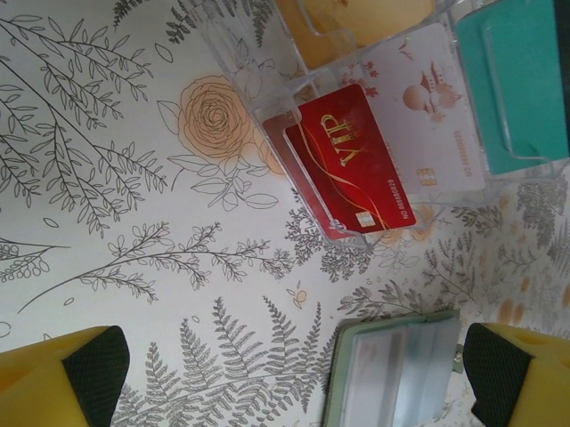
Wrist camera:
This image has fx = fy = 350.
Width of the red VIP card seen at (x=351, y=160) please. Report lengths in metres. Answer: approximately 0.044m
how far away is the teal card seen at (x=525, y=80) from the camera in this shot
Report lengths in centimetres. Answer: approximately 15.7cm
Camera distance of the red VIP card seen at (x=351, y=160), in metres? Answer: approximately 0.176m
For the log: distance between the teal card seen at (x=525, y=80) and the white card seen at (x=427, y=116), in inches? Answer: approximately 1.8in
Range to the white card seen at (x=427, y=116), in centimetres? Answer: approximately 16.3cm
